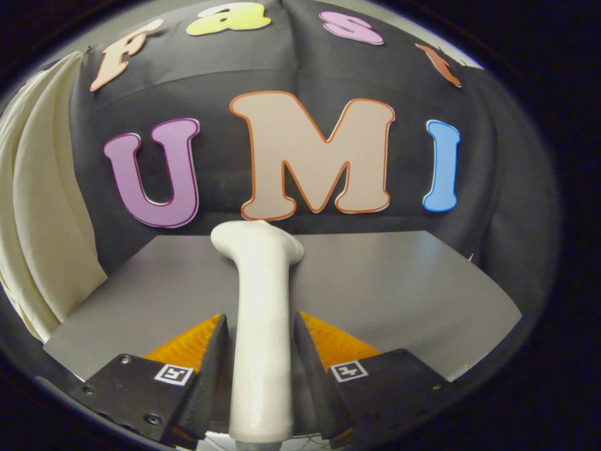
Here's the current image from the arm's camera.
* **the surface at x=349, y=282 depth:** 7.9 inches.
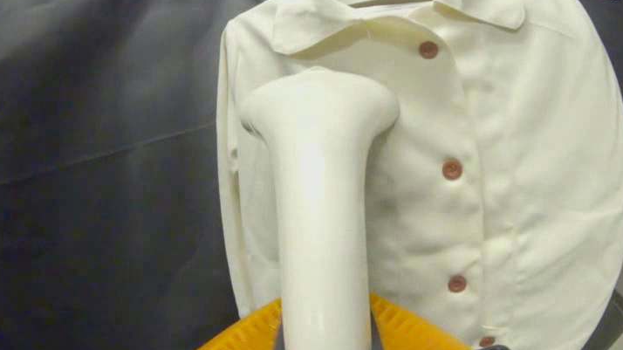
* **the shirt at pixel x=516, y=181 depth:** 6.5 inches.
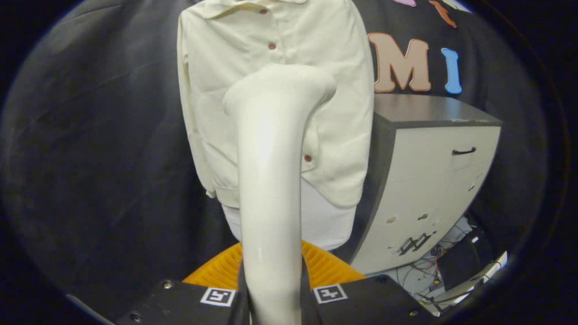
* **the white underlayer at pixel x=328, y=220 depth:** 16.8 inches.
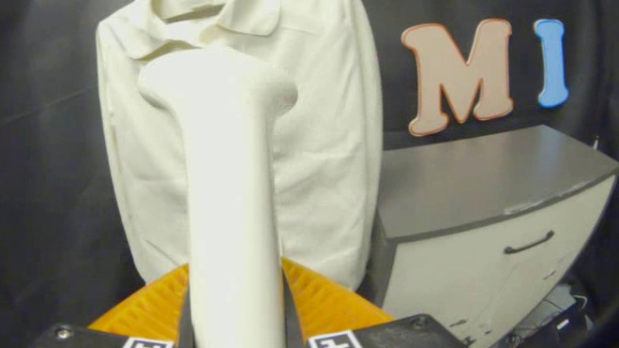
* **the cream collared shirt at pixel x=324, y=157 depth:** 15.0 inches.
